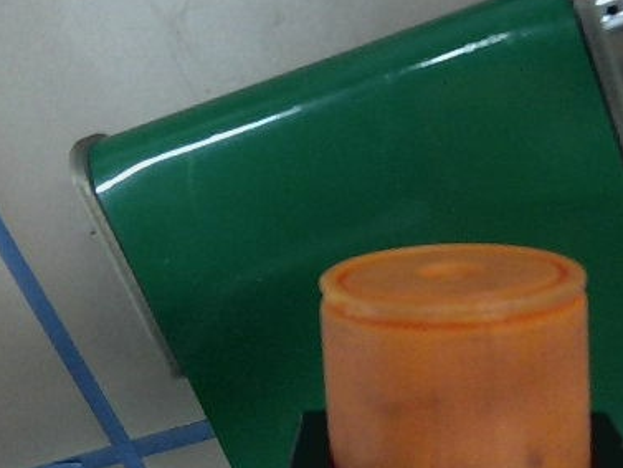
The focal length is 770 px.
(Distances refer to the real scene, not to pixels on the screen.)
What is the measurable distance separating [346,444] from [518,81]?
0.109 metres

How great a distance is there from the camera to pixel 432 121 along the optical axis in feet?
0.682

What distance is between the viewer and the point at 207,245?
0.237 meters

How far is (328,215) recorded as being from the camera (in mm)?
225

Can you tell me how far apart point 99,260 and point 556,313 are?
0.245 m

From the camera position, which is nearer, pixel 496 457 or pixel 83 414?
pixel 496 457

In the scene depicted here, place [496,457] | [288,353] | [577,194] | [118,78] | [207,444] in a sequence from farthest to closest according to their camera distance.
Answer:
[207,444], [118,78], [288,353], [577,194], [496,457]

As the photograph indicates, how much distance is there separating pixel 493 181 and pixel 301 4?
0.358 feet

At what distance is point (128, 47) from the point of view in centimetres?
29.8

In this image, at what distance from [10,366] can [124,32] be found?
0.168m

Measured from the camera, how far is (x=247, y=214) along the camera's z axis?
0.755ft

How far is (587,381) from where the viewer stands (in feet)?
0.460

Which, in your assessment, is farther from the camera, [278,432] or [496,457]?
[278,432]

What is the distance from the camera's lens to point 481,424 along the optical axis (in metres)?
0.127

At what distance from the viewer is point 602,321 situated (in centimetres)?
21.8

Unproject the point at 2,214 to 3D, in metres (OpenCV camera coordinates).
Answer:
(-0.130, -0.009, 0.340)

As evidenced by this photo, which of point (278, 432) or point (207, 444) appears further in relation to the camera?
point (207, 444)

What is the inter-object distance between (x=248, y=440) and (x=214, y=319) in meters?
0.044

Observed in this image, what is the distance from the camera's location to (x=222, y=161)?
8.90 inches

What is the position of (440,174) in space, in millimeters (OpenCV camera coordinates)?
(36, -17, 213)

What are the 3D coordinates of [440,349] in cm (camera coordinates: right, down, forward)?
(2.1, 1.9, 12.7)

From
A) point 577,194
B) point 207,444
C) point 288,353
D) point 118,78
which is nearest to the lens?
point 577,194

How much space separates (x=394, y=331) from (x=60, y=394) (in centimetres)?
27.7
